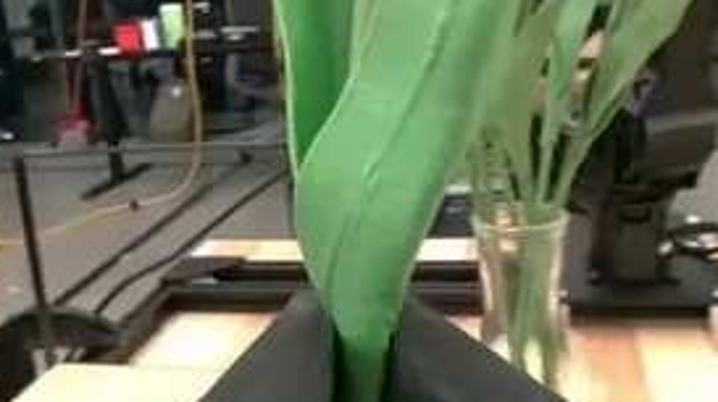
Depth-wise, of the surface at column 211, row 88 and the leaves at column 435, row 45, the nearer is the leaves at column 435, row 45.
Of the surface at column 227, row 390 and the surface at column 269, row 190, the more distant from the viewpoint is the surface at column 269, row 190.
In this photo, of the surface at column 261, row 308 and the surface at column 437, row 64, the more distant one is the surface at column 261, row 308.
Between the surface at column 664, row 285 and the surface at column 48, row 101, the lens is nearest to the surface at column 664, row 285.
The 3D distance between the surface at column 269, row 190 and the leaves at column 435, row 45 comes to four thousand seventy-two millimetres.
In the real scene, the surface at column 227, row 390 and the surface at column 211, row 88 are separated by four thousand seven hundred fifty-two millimetres, point to point.
